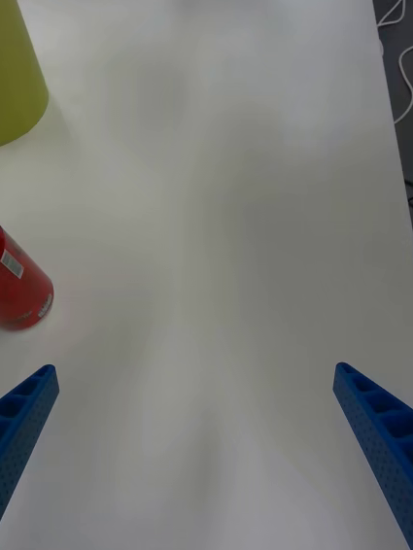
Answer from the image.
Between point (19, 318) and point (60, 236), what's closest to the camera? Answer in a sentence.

That would be point (19, 318).

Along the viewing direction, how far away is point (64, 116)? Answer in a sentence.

It's 48.4 cm away.

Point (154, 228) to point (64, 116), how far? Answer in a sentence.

The distance is about 21.7 cm.

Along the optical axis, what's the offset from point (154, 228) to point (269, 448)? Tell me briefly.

-9.2 cm.

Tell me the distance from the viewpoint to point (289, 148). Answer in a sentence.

It's about 45.3 cm away.

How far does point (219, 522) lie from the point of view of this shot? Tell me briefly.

29.3 cm, roughly.

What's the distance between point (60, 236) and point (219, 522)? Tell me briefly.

30.5 cm

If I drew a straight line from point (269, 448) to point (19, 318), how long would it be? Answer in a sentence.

They're about 24.1 cm apart.

